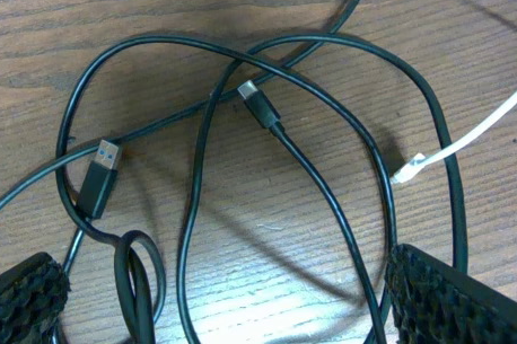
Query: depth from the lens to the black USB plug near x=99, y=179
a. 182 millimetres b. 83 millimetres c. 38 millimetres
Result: a
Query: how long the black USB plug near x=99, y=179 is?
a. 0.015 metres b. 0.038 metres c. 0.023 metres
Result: b
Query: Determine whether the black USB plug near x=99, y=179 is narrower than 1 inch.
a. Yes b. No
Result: a
